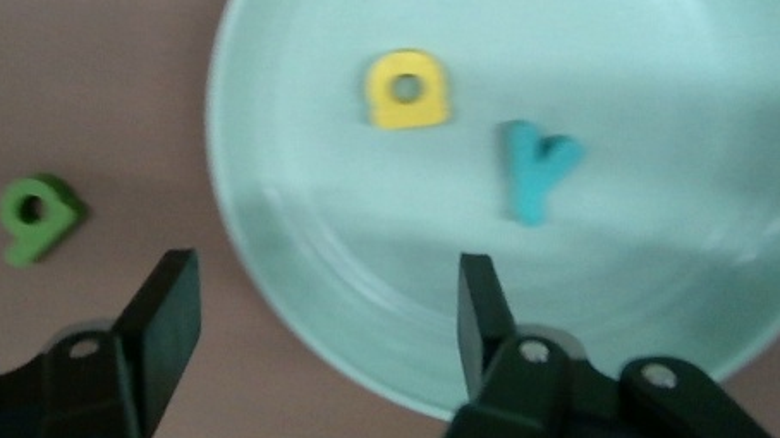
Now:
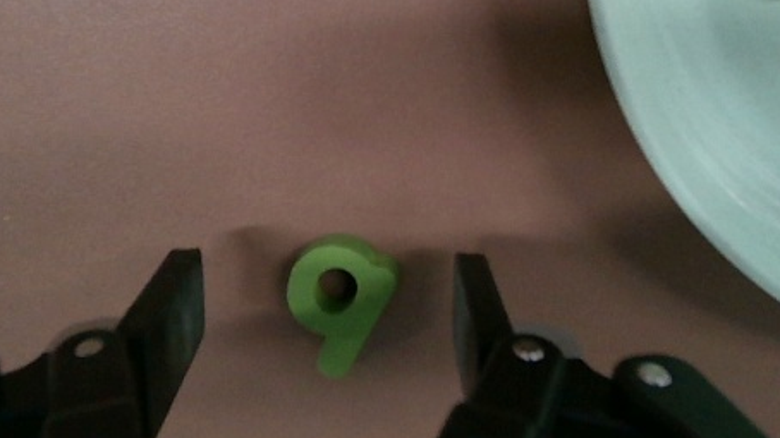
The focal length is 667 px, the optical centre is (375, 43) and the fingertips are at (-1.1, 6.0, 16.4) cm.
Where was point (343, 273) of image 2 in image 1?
[40, 200]
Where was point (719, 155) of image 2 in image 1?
[289, 207]
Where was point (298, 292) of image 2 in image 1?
[4, 204]
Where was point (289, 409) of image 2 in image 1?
out of view
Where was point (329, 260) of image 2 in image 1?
[32, 189]
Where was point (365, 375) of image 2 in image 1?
[35, 269]
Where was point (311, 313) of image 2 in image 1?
[10, 219]
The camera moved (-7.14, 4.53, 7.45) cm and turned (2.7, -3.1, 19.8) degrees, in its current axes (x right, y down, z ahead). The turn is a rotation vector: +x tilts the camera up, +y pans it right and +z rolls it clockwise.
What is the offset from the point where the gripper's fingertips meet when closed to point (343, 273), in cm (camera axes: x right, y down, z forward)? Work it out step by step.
In image 1: (40, 200)
Lens distortion: small
Without the rotation = (40, 200) rotated by (-2.7, 3.1, -19.8) degrees = (155, 327)
Shift in x = 155 - 343 = -188 px
Pixels from centre = 155 - 375 = -220 px
Depth = (focal length * move right - pixels from centre * move ahead) / shift = (667 * (-7.14) - (-220) * 7.45) / (-188) = (-4762.38 - (-1639)) / (-188) = -3123.38 / (-188) = 16.6 cm
Right of the camera = (x - centre x) * depth / focal length = (343 - 375) * 16.6 / 667 = -0.8 cm
Down from the camera = (y - centre y) * depth / focal length = (273 - 43) * 16.6 / 667 = 5.7 cm
Offset = (right, down, depth) - fingertips = (-0.8, 5.7, 16.6) - (-1.1, 6.0, 16.4) = (0.3, -0.3, 0.2) cm
Is that point where the fingertips would close? yes
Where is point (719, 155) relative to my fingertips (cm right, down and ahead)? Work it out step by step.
In image 1: (289, 207)
Lens distortion: small
Without the rotation = (289, 207) rotated by (-2.7, 3.1, -19.8) degrees = (390, 253)
Shift in x = 390 - 719 = -329 px
Pixels from centre = 390 - 375 = 15 px
Depth = (focal length * move right - pixels from centre * move ahead) / shift = (667 * (-7.14) - 15 * 7.45) / (-329) = (-4762.38 - 111.75) / (-329) = -4874.13 / (-329) = 14.8 cm
Right of the camera = (x - centre x) * depth / focal length = (719 - 375) * 14.8 / 667 = 7.6 cm
Down from the camera = (y - centre y) * depth / focal length = (155 - 43) * 14.8 / 667 = 2.5 cm
Offset = (right, down, depth) - fingertips = (7.6, 2.5, 14.8) - (-1.1, 6.0, 16.4) = (8.7, -3.5, -1.6) cm
Is that point where the fingertips would close? no
